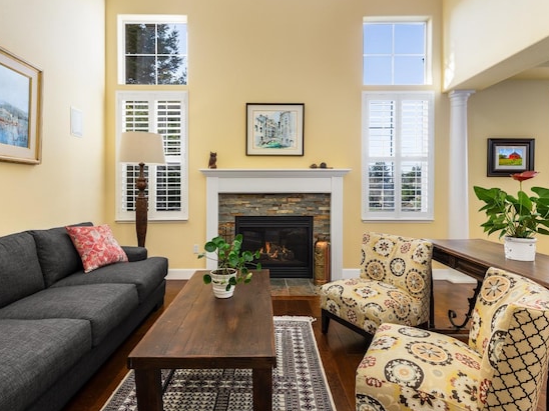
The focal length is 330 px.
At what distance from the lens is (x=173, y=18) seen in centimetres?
432

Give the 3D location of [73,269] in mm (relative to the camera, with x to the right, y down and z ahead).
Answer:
(-1751, 558, 2810)

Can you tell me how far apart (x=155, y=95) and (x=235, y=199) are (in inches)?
68.1

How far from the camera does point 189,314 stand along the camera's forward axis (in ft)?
6.16

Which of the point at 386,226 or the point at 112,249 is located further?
the point at 386,226

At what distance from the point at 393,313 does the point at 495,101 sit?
12.0 feet

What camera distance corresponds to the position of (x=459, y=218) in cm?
423

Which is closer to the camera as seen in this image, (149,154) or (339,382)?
(339,382)

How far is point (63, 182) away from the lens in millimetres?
3346

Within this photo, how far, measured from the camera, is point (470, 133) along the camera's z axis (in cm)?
443

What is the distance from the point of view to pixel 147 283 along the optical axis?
8.90 feet

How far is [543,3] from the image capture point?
8.85ft

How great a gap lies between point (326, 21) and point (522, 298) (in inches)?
163

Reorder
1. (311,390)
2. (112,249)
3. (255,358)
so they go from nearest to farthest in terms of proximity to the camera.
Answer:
(255,358), (311,390), (112,249)

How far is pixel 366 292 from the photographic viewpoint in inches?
97.9

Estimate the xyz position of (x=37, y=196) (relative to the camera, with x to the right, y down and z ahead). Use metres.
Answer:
(-2.18, -0.08, 2.95)

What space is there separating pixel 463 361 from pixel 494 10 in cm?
347

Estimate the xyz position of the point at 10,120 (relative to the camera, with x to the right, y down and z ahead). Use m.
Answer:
(-2.14, -0.69, 2.59)

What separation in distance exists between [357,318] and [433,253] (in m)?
0.86

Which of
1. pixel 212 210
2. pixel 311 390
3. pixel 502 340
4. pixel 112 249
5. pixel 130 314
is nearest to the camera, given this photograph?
pixel 502 340

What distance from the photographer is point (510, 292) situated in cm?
147

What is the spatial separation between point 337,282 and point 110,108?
3605mm
